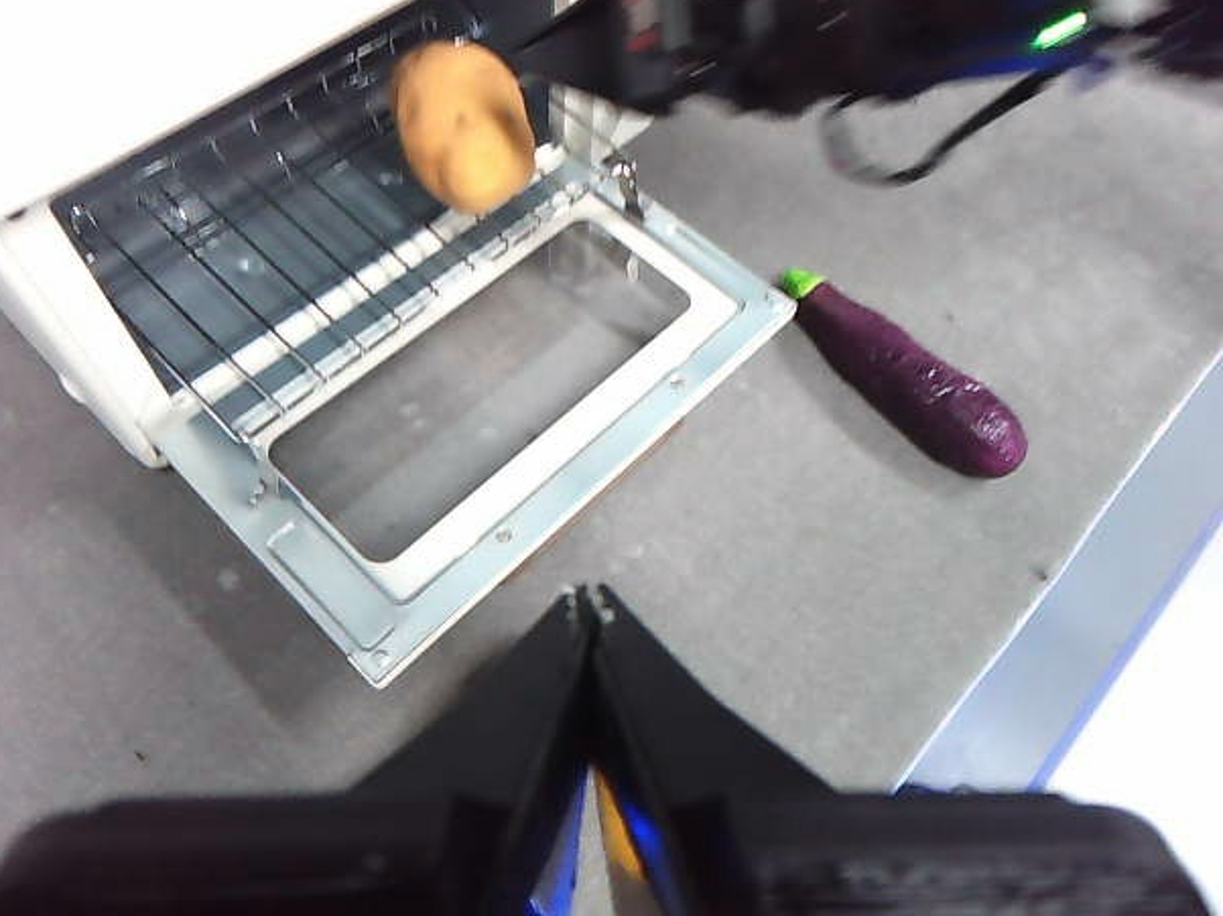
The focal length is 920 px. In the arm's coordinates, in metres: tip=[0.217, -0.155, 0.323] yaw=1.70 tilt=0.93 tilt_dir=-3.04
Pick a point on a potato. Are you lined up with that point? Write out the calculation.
Potato: at (458, 98)
Going straight down, the gripper lands at: (574, 908)
Error right in the picture ≈ -0.054 m
Error up in the picture ≈ 0.309 m
Picture right, in the arm's axes = (cos(yaw), sin(yaw)) = (cos(1.70), sin(1.70)) = (-0.129, 0.992)
Picture up, in the arm's axes = (-sin(yaw), cos(yaw)) = (-0.992, -0.129)
Move = error right × picture right + error up × picture up = -0.054 × (-0.129, 0.992) + 0.309 × (-0.992, -0.129) = (-0.300, -0.093) m
New position = tip + move = (0.217, -0.155) + (-0.300, -0.093) = (-0.083, -0.248) m
Distance to move = √((-0.300)² + (-0.093)²) = 0.314 m
Lined up (within 0.02 m)? 0.314 ≥ 0.02, so no
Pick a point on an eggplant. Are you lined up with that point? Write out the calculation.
Eggplant: at (945, 409)
Going straight down, the gripper lands at: (574, 908)
Error right in the picture ≈ 0.194 m
Error up in the picture ≈ 0.229 m
Picture right, in the arm's axes = (cos(yaw), sin(yaw)) = (cos(1.70), sin(1.70)) = (-0.129, 0.992)
Picture up, in the arm's axes = (-sin(yaw), cos(yaw)) = (-0.992, -0.129)
Move = error right × picture right + error up × picture up = 0.194 × (-0.129, 0.992) + 0.229 × (-0.992, -0.129) = (-0.252, 0.163) m
New position = tip + move = (0.217, -0.155) + (-0.252, 0.163) = (-0.035, 0.008) m
Distance to move = √((-0.252)² + 0.163²) = 0.300 m
Lined up (within 0.02 m)? 0.300 ≥ 0.02, so no
